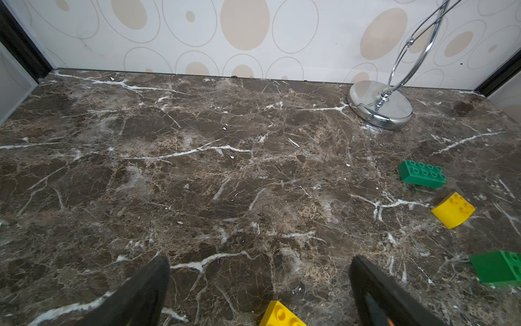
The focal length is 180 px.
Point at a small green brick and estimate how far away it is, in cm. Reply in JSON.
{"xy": [418, 173], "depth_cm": 31.1}
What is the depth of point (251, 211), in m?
0.257
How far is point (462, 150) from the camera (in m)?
0.386
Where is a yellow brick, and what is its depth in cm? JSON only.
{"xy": [453, 211], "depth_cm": 27.8}
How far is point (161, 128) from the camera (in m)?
0.319
